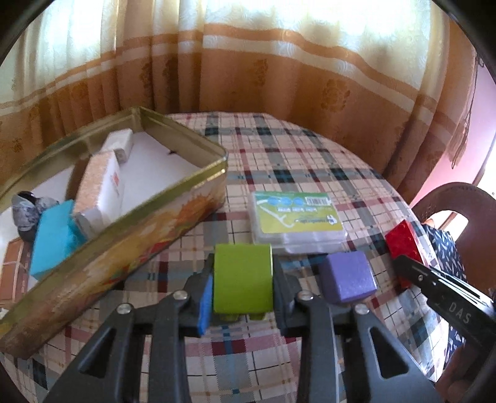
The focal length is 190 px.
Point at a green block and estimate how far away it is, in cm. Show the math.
Pixel: (241, 266)
Edges: (214, 279), (272, 279)
Apparent size = 272 − 214 = 58 px
Real size ≈ 3.1 cm
Depth = focal length × real size ÷ apparent size = 190 × 3.1 ÷ 58 = 10.2 cm
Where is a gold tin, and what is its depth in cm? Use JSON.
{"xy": [148, 228], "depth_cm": 11.2}
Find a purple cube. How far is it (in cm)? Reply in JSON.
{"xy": [347, 277], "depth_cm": 11.6}
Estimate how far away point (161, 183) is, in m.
0.17
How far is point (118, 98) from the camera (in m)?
0.44
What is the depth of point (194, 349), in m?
0.09
